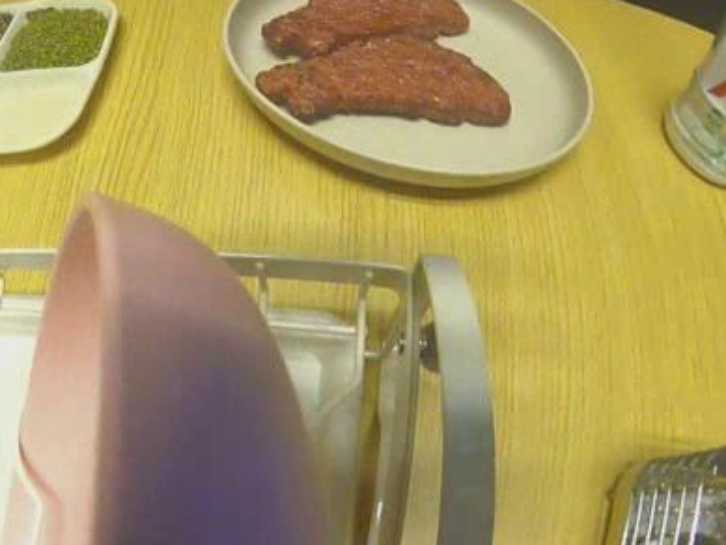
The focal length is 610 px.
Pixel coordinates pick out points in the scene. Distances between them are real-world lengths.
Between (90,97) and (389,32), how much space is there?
18.7 centimetres

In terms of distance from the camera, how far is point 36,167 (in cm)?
31.3

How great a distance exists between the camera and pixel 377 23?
0.341m

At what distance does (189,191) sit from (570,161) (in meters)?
0.213

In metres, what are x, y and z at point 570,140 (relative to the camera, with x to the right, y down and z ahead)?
(0.115, -0.083, 0.307)

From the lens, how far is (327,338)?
257mm

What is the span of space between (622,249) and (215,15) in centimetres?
30.1

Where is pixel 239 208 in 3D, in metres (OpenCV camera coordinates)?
(-0.059, -0.037, 0.301)

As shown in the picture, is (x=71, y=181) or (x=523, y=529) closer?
(x=523, y=529)

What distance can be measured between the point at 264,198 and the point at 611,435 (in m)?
0.208

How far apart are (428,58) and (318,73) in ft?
0.214

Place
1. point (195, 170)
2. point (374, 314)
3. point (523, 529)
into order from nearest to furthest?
1. point (523, 529)
2. point (374, 314)
3. point (195, 170)

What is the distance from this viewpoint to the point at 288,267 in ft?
0.700

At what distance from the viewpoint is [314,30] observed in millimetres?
338

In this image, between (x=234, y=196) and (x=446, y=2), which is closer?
(x=234, y=196)

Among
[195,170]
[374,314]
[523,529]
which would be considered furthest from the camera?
[195,170]

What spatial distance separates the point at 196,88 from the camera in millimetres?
349

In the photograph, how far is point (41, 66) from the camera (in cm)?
33.5

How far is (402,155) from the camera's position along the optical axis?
12.29 inches

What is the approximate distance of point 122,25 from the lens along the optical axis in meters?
0.384

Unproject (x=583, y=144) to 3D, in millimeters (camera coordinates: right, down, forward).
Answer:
(137, -91, 343)

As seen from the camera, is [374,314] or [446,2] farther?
[446,2]

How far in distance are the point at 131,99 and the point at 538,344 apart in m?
0.271
